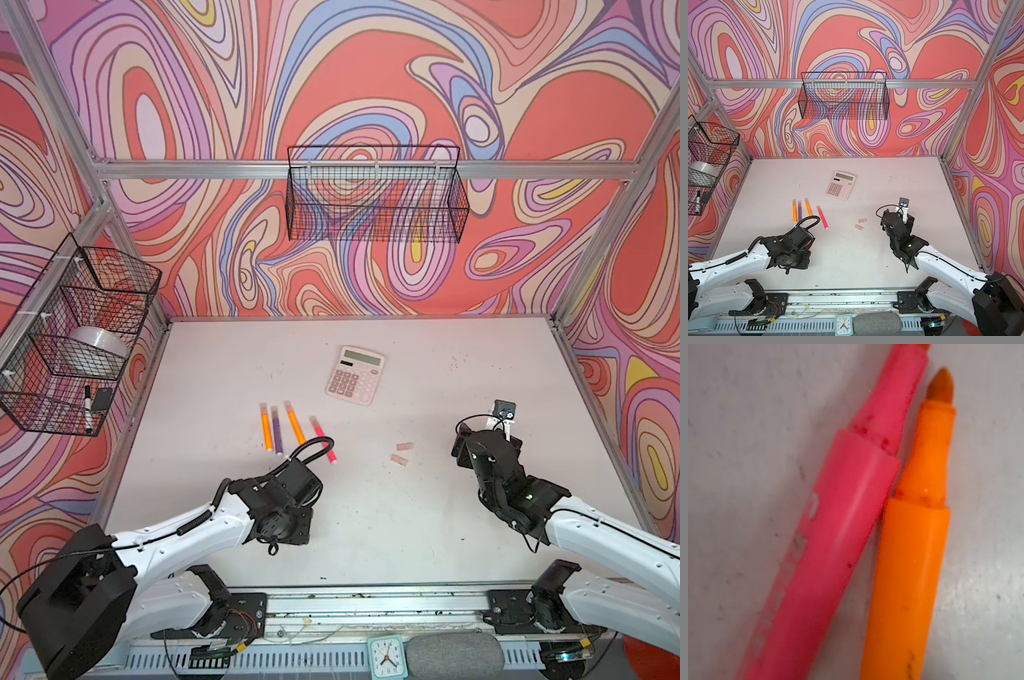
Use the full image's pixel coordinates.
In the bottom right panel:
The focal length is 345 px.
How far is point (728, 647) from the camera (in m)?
0.085
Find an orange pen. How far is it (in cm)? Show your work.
Position in the image: (902, 592)
Opposite edges: (870, 611), (931, 620)
Apparent size = sqrt((931 - 870)^2 + (620 - 611)^2) = 62 px
True size ≈ 1.4 cm
Depth = focal length * true size / apparent size = 345 * 1.4 / 62 = 7.8 cm
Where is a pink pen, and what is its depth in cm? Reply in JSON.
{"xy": [800, 592], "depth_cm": 7.3}
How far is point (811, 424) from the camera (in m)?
0.076
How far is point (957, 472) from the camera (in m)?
0.083
